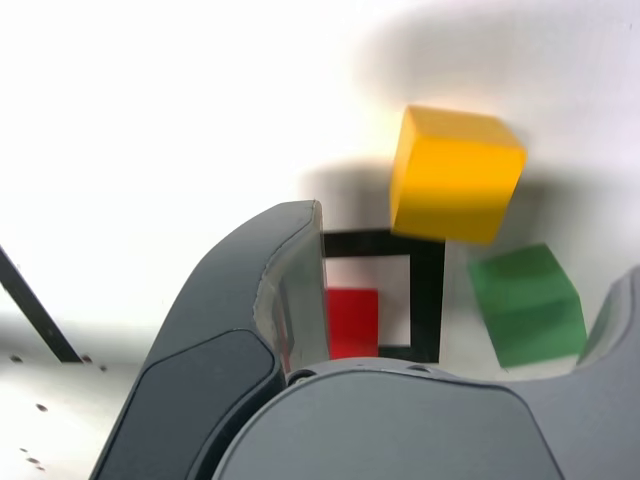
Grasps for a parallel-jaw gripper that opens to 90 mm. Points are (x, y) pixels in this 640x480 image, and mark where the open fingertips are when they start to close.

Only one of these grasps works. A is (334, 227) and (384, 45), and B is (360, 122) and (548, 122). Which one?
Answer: B

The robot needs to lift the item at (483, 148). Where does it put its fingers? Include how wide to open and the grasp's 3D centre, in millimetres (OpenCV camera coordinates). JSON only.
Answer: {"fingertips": [[424, 242], [486, 62]], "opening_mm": 83, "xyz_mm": [58, -33, 167]}

